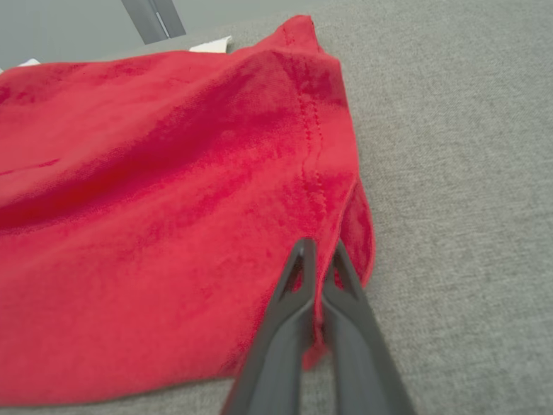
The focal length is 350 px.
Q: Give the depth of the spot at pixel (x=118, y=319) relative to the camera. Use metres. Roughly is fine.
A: roughly 0.11 m
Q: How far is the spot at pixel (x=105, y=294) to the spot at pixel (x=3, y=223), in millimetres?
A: roughly 66 mm
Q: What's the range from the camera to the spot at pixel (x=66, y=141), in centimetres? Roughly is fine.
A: roughly 18 cm
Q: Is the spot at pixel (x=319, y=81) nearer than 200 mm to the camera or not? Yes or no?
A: yes
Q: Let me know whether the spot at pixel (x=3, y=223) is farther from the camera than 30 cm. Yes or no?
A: no
